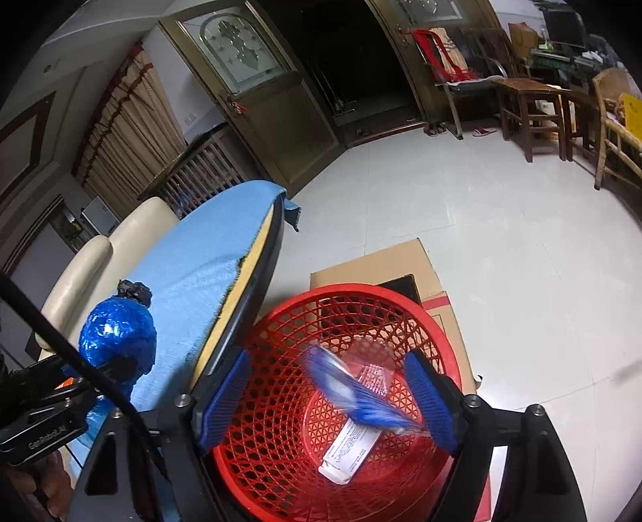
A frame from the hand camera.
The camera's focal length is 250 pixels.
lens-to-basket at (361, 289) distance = 246mm.
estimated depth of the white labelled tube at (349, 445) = 244mm.
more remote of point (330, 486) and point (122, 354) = Point (330, 486).
